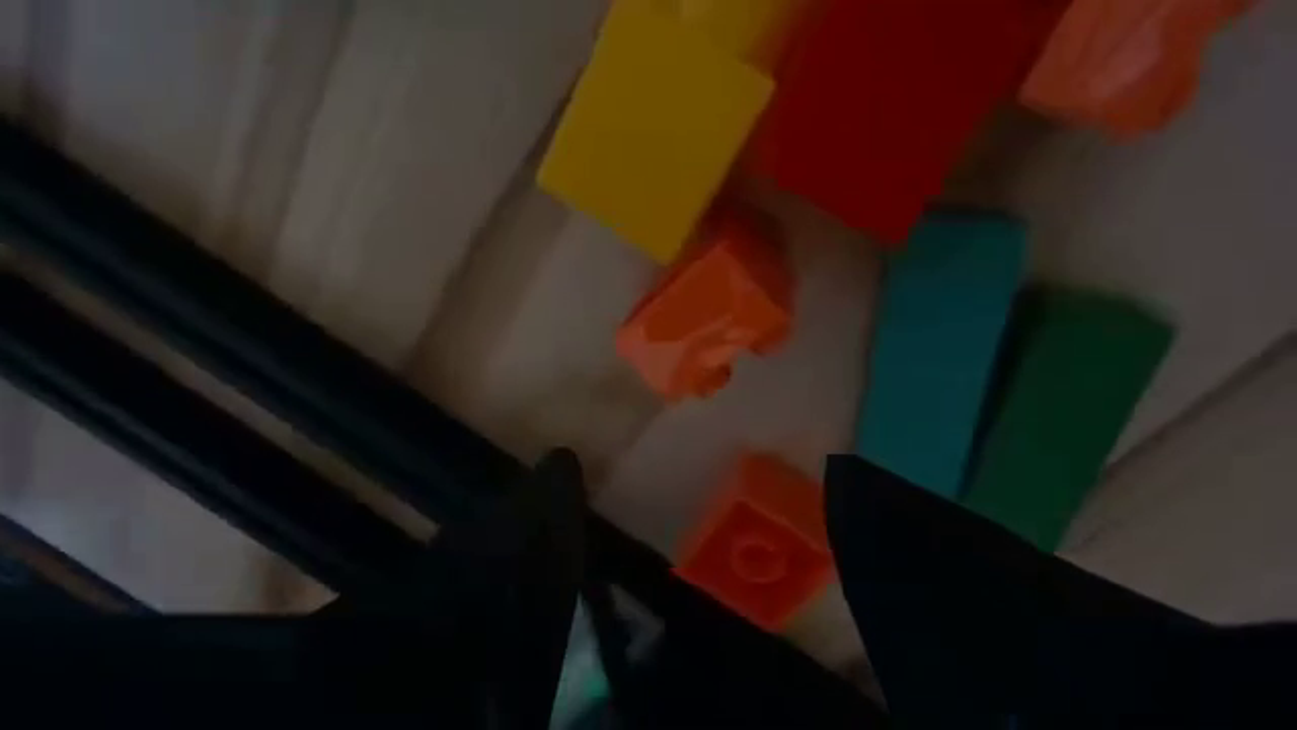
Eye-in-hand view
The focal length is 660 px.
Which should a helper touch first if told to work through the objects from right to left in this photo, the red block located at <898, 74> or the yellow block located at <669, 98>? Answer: The red block.
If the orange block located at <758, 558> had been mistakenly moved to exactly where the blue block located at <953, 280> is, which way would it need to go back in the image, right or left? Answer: Left.
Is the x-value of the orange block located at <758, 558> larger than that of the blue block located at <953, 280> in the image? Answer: No.
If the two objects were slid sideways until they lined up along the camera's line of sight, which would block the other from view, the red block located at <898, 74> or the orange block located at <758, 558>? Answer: The red block.
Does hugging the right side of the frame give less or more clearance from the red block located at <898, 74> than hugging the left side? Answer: Less.
